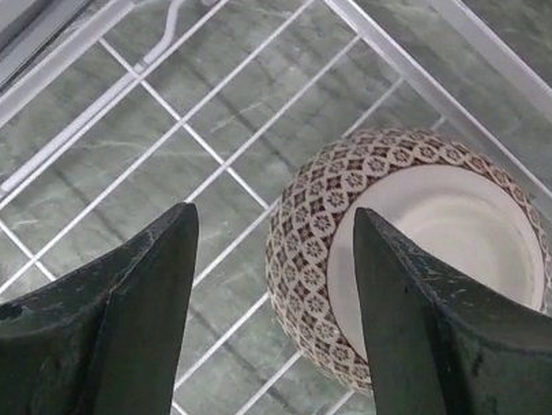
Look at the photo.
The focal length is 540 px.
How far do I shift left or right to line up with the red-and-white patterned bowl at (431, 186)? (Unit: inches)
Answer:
2.0 in to the right
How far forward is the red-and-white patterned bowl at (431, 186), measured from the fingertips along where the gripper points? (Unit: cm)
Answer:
Roughly 2.8 cm
